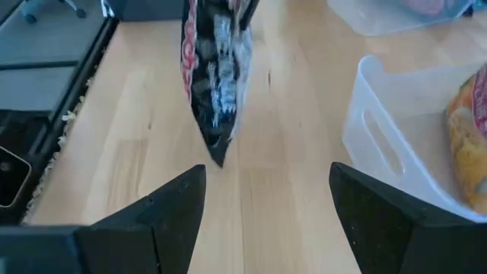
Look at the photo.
<question>Of the two ends of the x-interval covering the yellow-orange Maruchan packet at pixel <467, 106> and the dark Maruchan Fire packet at pixel <215, 33>, which, left or right, is set by the yellow-orange Maruchan packet at pixel <467, 106>?
A: left B: right</question>
<answer>B</answer>
<question>To increase the gap between the dark Maruchan Fire packet at pixel <215, 33> and the yellow-orange Maruchan packet at pixel <467, 106> by moving only the dark Maruchan Fire packet at pixel <215, 33>, do I sweep it right or left in the image?
A: left B: right</question>
<answer>A</answer>
<question>If y counts upward from the bottom of the image, does max(y of the yellow-orange Maruchan packet at pixel <467, 106>, y of the dark Maruchan Fire packet at pixel <215, 33>) equal the y of the yellow-orange Maruchan packet at pixel <467, 106>?
A: yes B: no</question>
<answer>B</answer>
<question>If this picture were rotated 90 degrees counterclockwise, which of the yellow-orange Maruchan packet at pixel <467, 106> or the dark Maruchan Fire packet at pixel <215, 33> would be further left?
A: the dark Maruchan Fire packet B: the yellow-orange Maruchan packet</question>
<answer>A</answer>
